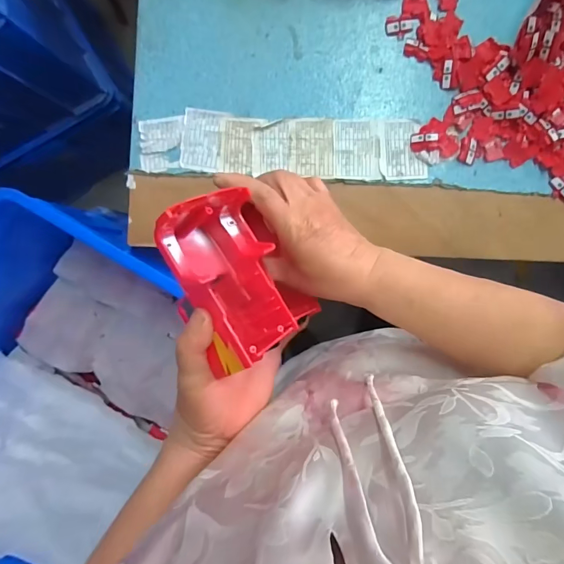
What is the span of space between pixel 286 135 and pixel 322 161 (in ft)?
0.211

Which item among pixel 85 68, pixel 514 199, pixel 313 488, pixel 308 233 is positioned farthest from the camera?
pixel 85 68

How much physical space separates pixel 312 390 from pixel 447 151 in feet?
1.280

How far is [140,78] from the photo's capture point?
1.852 ft

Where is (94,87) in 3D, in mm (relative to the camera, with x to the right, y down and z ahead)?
(-415, -449, 920)

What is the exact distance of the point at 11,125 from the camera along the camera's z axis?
0.899 metres

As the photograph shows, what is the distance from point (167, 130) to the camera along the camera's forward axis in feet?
1.846

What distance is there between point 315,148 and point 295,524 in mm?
467

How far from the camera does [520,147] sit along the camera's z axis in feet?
1.585

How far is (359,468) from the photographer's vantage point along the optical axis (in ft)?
0.695

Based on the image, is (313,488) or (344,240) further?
(344,240)

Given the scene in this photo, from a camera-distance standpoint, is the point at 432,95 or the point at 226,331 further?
the point at 432,95

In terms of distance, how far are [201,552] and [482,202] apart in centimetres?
50.8

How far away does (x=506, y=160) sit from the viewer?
498 mm

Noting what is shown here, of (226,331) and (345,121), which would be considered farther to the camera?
(345,121)

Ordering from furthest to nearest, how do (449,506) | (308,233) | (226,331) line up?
(308,233) → (226,331) → (449,506)

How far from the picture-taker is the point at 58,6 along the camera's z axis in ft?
2.980

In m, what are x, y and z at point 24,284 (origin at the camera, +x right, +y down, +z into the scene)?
(-0.437, -0.003, 0.751)

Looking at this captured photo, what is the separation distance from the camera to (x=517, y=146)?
0.486 metres

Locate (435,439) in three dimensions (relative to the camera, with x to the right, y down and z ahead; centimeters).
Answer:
(8.2, 8.2, 19.9)

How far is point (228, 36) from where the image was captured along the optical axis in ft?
1.787

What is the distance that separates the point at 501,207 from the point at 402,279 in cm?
31.7

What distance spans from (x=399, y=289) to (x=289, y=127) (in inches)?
13.34
